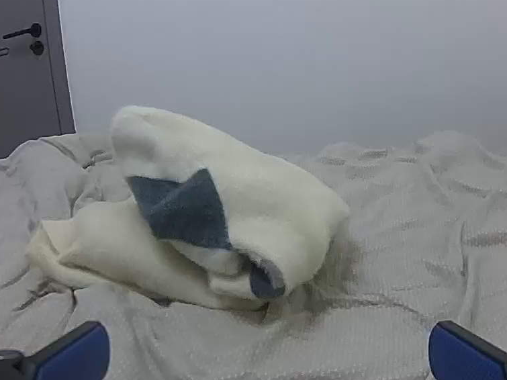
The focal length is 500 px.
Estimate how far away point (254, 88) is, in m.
1.406
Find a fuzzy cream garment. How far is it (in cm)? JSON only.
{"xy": [222, 225], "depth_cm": 46.8}
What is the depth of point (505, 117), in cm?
129.0
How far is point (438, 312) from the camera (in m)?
0.462
